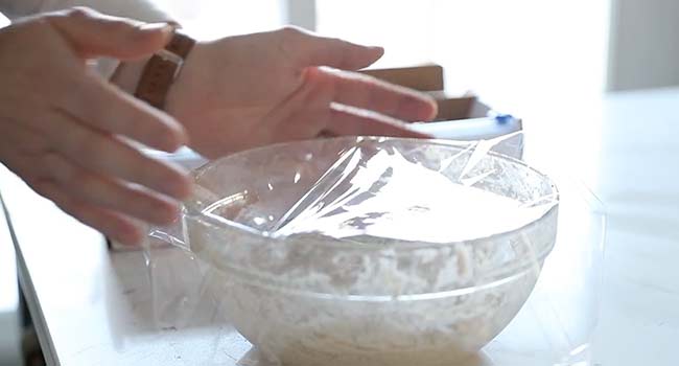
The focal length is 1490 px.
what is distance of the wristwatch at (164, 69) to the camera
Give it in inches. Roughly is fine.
38
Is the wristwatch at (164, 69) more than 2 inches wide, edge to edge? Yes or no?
No.
